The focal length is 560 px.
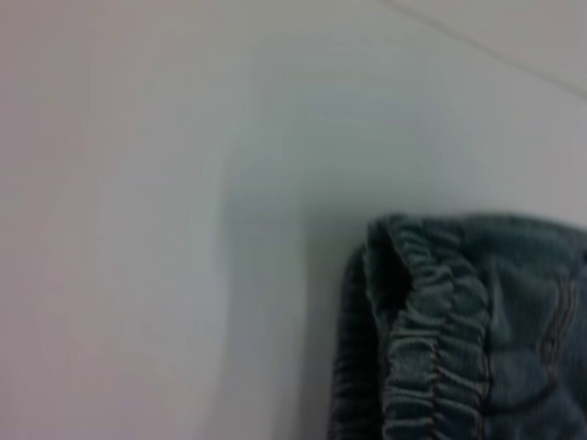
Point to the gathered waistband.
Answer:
(432,322)

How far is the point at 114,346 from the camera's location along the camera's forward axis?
18.2 cm

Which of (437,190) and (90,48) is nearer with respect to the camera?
(90,48)

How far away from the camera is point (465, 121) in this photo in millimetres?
317

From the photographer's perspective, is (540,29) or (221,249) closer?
(221,249)

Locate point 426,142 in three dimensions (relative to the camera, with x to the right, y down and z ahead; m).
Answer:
(0.073, -0.042, 0.294)

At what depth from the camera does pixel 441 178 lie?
0.289 meters

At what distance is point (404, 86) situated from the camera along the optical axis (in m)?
0.303

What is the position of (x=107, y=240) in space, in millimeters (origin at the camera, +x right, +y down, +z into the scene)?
(-62, 6, 194)

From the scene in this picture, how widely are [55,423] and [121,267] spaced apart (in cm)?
5.3

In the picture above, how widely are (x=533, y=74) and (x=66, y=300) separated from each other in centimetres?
32.5

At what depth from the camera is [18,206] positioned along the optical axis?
184 mm

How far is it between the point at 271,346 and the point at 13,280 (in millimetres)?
91

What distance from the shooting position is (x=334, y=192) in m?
0.251

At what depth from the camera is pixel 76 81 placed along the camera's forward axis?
0.211 metres

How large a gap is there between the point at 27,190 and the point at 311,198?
0.367ft

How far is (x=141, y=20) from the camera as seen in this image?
0.776 ft
